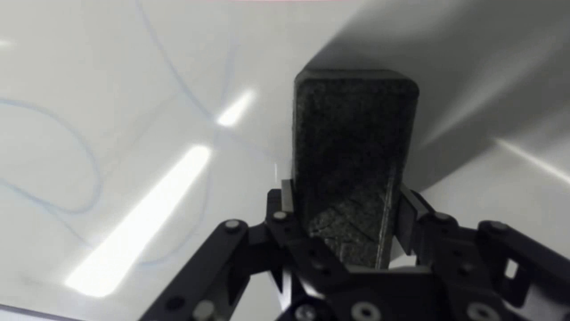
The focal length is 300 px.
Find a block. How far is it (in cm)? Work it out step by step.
Location: (352, 143)
Opposite edges: (293, 158), (402, 172)
Size in pixels = √((402 − 293)² + (172 − 158)²) = 110 px
Actual size ≈ 4.9 cm
Depth = focal length × actual size ÷ size in pixels = 300 × 4.9 ÷ 110 = 13.4 cm
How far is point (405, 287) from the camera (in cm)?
8.9
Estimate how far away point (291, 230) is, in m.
0.117
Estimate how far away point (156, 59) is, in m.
0.150
